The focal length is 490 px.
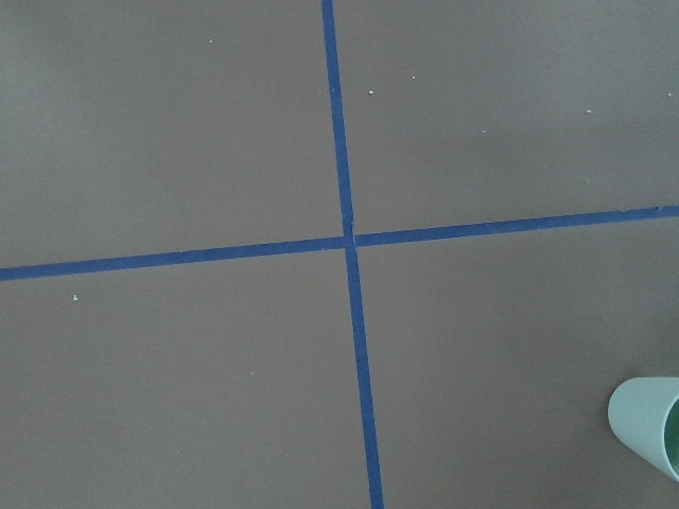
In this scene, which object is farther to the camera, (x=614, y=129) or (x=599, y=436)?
(x=614, y=129)

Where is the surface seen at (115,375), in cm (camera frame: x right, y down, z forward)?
(-17.6, 9.4, 38.6)

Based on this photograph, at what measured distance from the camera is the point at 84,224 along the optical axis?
0.40m

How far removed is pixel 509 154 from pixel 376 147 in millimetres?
114

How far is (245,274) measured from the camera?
398 mm

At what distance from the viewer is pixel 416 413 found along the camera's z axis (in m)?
0.39

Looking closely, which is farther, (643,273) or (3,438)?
(643,273)

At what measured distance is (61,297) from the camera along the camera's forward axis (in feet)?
1.29

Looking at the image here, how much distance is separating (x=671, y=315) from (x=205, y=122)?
418mm

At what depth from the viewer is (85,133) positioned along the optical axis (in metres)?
0.41

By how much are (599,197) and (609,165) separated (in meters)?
0.03

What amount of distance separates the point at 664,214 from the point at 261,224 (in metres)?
0.34

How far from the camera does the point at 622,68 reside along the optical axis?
429 millimetres

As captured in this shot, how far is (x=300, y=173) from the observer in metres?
0.41

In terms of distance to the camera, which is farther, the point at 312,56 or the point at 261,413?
the point at 312,56

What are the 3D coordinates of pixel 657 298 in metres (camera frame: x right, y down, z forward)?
(0.262, 0.035, 0.405)

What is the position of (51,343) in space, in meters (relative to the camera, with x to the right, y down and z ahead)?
(-0.227, 0.068, 0.387)

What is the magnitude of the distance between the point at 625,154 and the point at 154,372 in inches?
16.94

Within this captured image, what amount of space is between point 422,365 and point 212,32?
33.1 cm

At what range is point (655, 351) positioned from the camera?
15.74 inches

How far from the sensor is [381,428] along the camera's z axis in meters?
0.39
